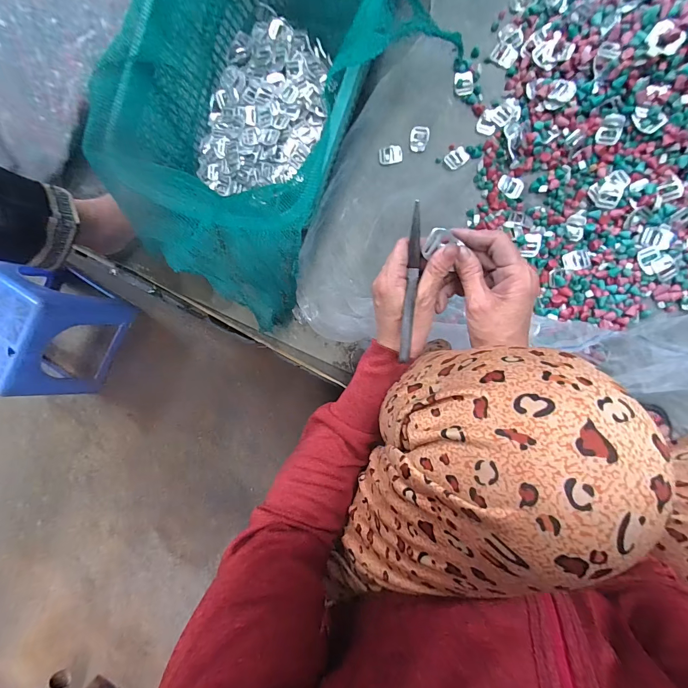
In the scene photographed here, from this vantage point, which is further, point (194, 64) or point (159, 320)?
point (159, 320)

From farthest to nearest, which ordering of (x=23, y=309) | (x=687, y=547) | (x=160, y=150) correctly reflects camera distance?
(x=23, y=309), (x=160, y=150), (x=687, y=547)

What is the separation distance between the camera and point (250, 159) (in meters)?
0.585

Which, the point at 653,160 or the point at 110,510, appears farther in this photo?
the point at 110,510

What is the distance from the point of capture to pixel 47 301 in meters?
0.672

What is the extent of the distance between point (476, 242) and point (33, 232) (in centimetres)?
58.6

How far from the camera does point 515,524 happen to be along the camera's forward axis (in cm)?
14.2

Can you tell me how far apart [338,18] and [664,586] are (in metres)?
0.818

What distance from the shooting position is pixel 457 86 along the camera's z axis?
567 millimetres

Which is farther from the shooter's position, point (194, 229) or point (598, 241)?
point (598, 241)

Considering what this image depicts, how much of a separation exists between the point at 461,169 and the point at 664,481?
56.0cm

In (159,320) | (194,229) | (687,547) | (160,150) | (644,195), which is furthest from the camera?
(159,320)

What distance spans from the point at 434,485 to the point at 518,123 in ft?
1.992

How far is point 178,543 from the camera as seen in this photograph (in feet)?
2.757

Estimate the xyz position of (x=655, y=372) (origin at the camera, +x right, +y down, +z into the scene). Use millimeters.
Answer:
(437, 40, 479)

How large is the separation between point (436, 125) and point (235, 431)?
0.738 m

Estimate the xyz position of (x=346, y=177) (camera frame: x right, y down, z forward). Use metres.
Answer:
(0.004, -0.284, 0.582)

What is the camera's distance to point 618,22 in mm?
474

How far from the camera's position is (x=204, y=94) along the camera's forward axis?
612mm

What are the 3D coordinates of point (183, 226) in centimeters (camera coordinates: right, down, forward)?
(-21.7, -15.9, 46.4)

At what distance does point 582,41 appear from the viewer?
1.639ft

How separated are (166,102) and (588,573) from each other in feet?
2.443

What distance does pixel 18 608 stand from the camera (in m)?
0.944
